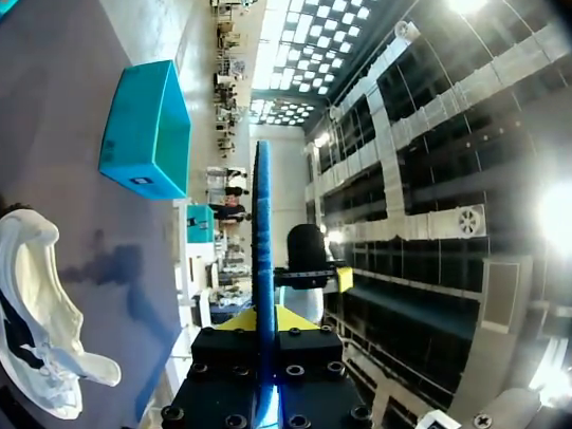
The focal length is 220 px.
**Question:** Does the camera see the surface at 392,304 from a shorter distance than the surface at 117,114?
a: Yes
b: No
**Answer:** b

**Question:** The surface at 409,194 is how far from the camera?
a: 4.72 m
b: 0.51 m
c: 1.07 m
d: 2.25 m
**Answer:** a

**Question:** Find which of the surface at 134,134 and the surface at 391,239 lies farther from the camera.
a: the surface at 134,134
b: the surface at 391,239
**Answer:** b

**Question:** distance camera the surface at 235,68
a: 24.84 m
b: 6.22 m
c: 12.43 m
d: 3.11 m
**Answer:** b

